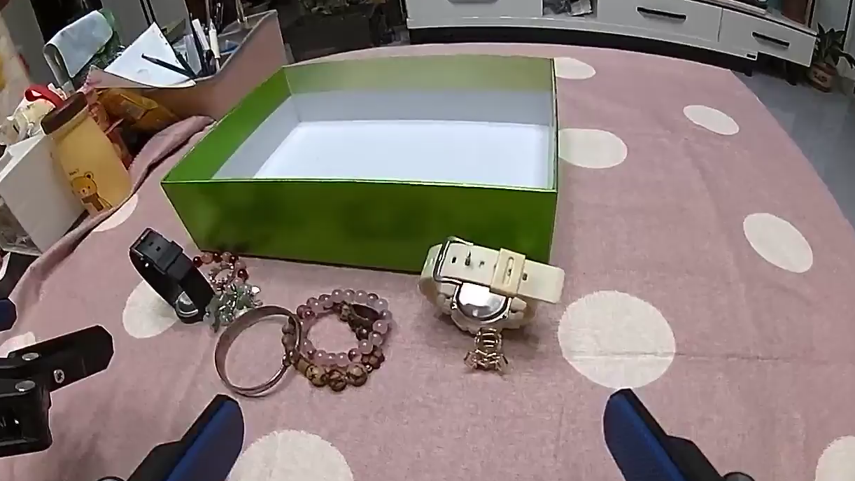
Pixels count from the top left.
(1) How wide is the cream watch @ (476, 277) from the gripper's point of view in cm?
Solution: 6.0 cm
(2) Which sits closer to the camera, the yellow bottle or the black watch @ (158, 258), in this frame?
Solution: the black watch
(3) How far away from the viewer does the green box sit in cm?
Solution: 37.9 cm
